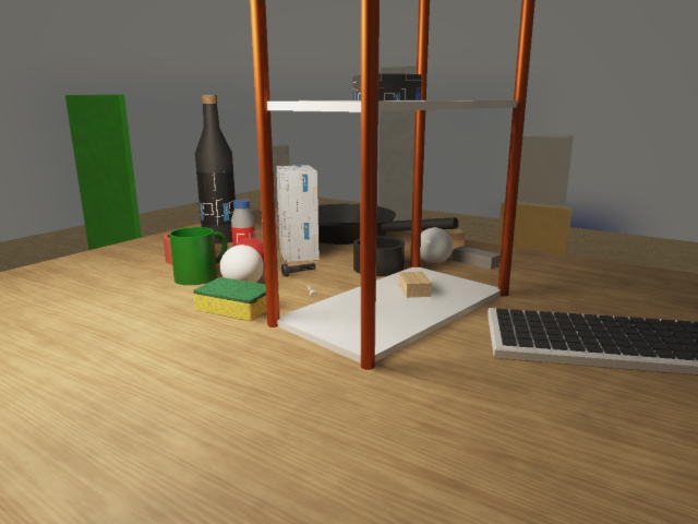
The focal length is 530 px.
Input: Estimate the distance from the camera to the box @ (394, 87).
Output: 61.3 cm.
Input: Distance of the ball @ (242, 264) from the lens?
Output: 82.7 cm.
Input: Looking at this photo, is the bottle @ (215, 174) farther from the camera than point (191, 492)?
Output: Yes.
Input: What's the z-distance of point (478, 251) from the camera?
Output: 98.2 cm.
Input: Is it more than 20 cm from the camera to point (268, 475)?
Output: Yes.
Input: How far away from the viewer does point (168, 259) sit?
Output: 98.7 cm.
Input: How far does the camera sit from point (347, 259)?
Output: 101.5 cm.
